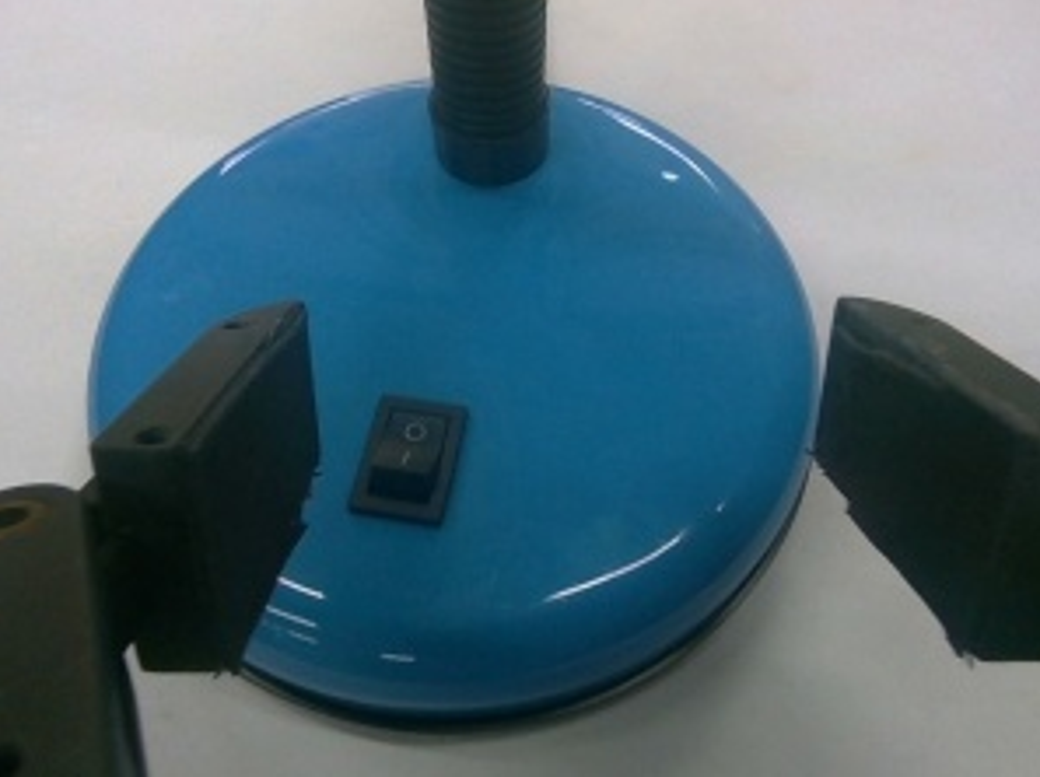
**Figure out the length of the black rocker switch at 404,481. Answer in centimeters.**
Roughly 2.0 cm

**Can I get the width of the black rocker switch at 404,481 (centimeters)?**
Roughly 1.4 cm

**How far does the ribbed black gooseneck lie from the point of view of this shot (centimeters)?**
Roughly 14.4 cm

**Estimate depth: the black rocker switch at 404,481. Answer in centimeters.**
Roughly 12.1 cm

